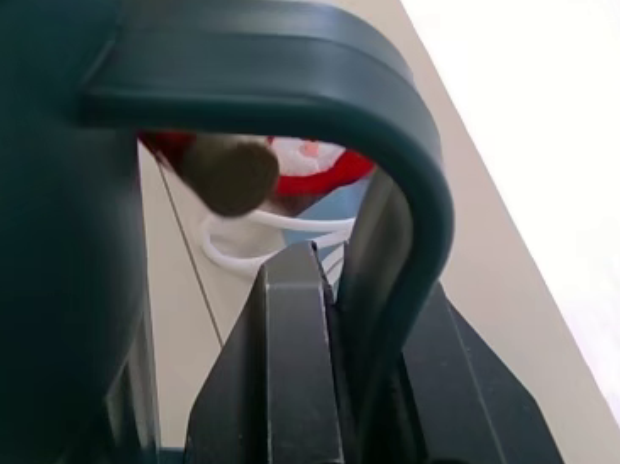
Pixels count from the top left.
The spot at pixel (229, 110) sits 5 cm from the camera.
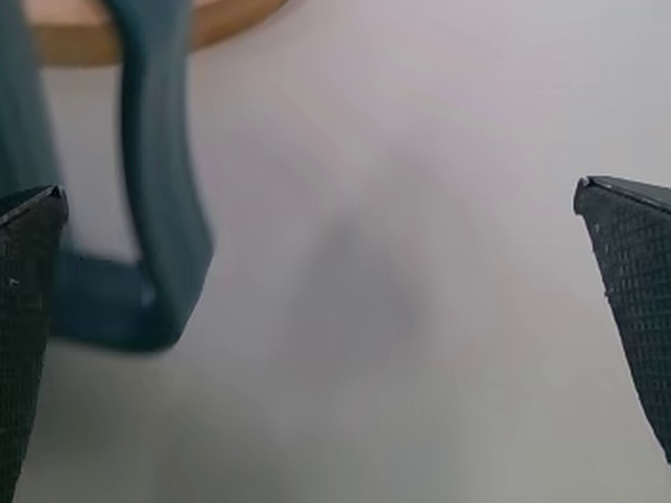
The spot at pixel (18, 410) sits 8 cm from the camera.
